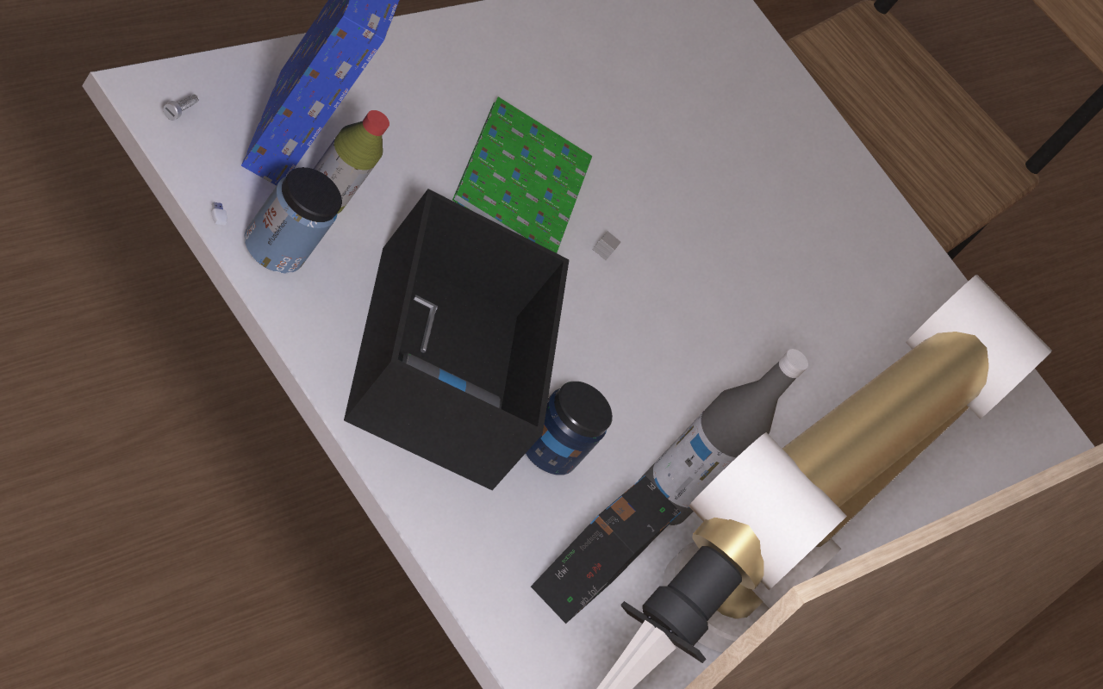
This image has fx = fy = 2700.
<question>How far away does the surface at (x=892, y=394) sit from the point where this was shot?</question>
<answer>2.9m</answer>
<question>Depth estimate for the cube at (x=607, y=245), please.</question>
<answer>3.6m</answer>
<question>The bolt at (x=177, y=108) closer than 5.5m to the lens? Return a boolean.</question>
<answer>True</answer>
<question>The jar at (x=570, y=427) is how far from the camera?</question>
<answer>3.2m</answer>
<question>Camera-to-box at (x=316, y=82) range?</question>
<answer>3.2m</answer>
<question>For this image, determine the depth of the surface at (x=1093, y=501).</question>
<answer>3.3m</answer>
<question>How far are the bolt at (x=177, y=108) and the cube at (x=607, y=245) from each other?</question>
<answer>0.6m</answer>
